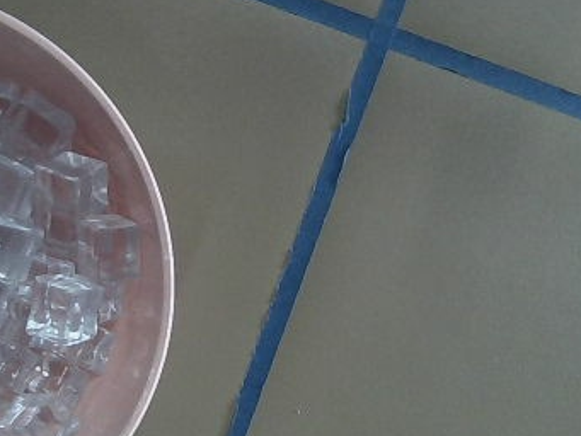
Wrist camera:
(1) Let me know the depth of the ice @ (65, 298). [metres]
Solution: 0.318 m
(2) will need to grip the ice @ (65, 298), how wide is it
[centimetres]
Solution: 2.6 cm
